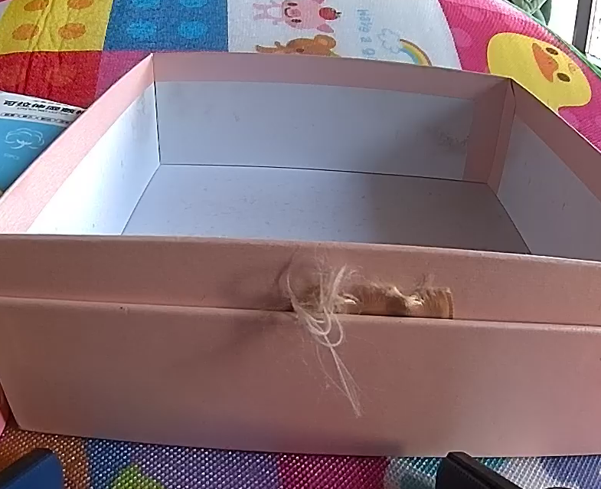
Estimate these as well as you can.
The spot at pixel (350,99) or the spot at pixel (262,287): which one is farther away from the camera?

The spot at pixel (350,99).

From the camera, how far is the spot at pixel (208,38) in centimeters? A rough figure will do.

Approximately 45 cm.

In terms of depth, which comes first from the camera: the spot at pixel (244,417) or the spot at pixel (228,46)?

The spot at pixel (244,417).

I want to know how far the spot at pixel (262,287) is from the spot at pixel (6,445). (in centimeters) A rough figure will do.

Approximately 10 cm.

